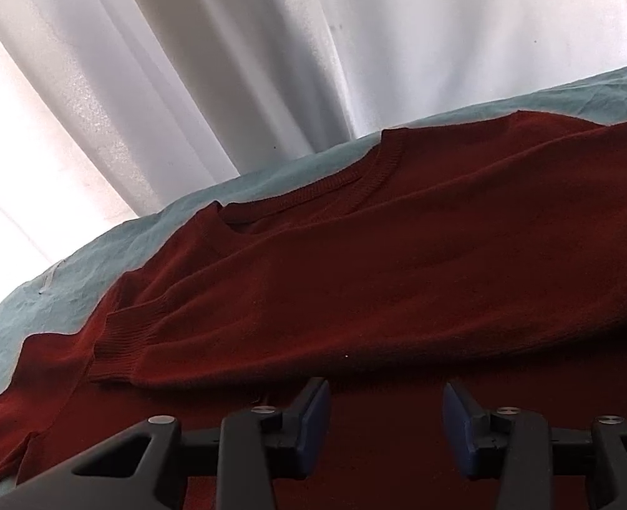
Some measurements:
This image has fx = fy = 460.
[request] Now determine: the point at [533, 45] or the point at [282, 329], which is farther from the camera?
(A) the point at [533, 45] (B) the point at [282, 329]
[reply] A
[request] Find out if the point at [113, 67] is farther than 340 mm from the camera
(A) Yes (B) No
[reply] A
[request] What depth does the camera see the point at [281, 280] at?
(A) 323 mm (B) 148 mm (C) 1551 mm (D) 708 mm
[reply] A
